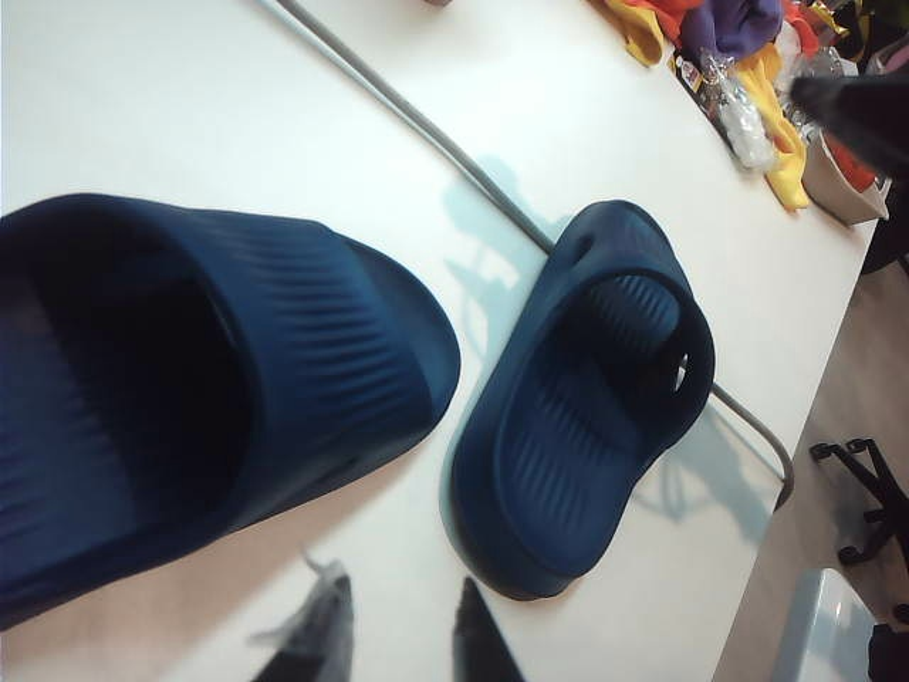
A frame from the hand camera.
The lateral correction needed for the close slipper at <186, 399> is to the left.
Depth-wise, along the approach, the close slipper at <186, 399> lies in front of the fingers by 11 cm.
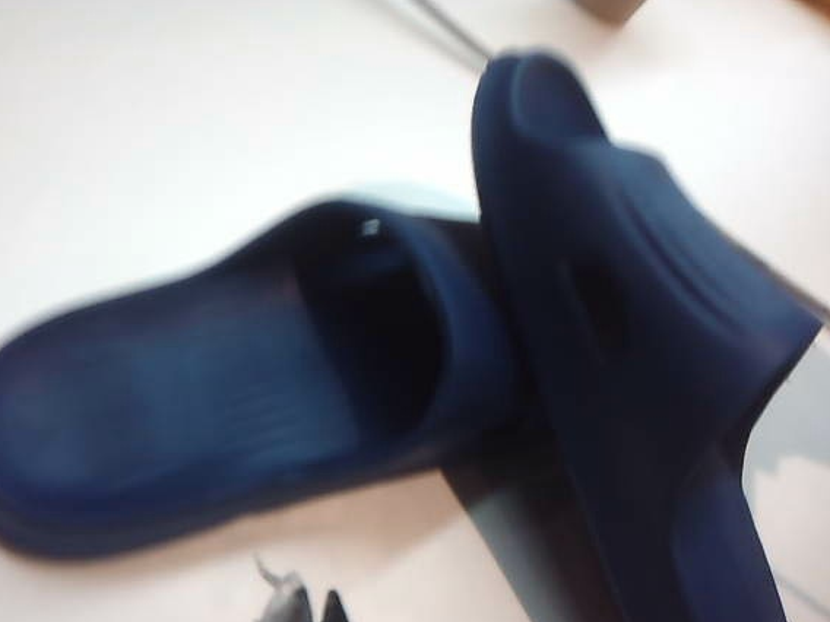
The lateral correction needed for the tilted slipper at <643, 390> is to the right.
Depth-wise, along the approach, the flat slipper at <219, 406> lies in front of the fingers by 13 cm.
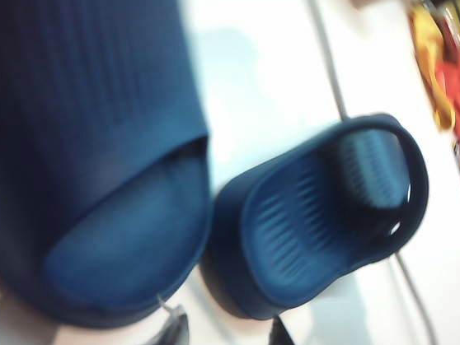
The lateral correction needed for the rougher ridged footbed at <296, 227> is to the right.
Depth-wise, along the approach, the rougher ridged footbed at <296, 227> lies in front of the fingers by 14 cm.
